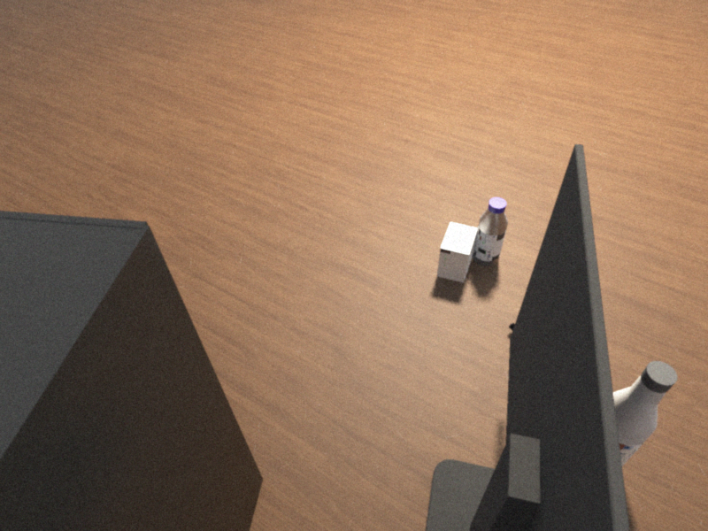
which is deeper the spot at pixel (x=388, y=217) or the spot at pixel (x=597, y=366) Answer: the spot at pixel (x=388, y=217)
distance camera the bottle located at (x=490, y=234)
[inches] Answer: 35.5 inches
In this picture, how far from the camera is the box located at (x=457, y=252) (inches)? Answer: 34.9 inches
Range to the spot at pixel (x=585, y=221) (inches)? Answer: 16.1 inches
